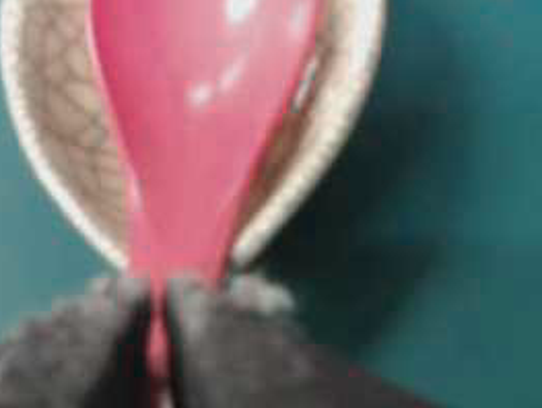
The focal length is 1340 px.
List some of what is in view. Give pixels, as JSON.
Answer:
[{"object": "spoon", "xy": [205, 21]}]

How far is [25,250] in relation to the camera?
0.744ft

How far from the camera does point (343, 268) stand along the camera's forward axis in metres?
0.221

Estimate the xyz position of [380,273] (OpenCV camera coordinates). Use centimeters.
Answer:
(1.8, 1.1, 22.0)

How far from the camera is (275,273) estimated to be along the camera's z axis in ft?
0.726

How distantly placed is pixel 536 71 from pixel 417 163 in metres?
0.029

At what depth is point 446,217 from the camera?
0.225 meters

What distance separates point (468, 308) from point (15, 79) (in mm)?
82

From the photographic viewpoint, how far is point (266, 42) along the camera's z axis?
0.651 ft

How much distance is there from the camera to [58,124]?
0.723ft

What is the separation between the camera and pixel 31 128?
212mm

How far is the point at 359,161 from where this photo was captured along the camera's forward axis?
23.2 cm

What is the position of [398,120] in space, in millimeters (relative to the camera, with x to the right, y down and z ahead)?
(22, -14, 237)
